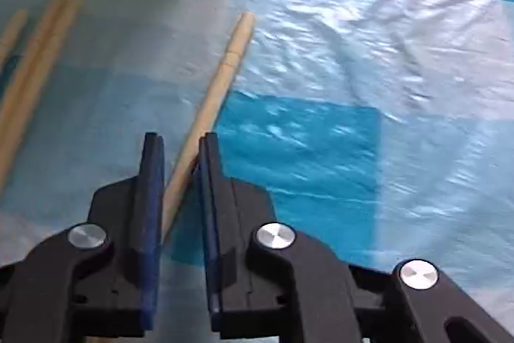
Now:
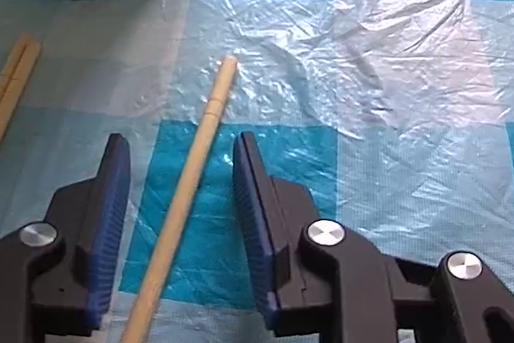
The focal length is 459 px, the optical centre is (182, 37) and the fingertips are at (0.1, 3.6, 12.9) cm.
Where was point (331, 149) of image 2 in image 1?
[376, 131]
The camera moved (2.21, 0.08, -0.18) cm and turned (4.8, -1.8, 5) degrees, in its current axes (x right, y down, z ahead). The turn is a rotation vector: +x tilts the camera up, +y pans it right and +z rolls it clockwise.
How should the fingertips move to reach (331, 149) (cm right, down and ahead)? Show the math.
In image 1: (376, 131)
Lens distortion: too large to triangulate
Depth ≈ 12.6 cm
Right of the camera ≈ 4.3 cm
Down from the camera ≈ 3.3 cm
From the fingertips = (right, down, depth) - fingertips = (4.3, 3.3, 12.6) - (0.1, 3.6, 12.9) = (4.2, -0.3, -0.3) cm
Between the fingers? maybe
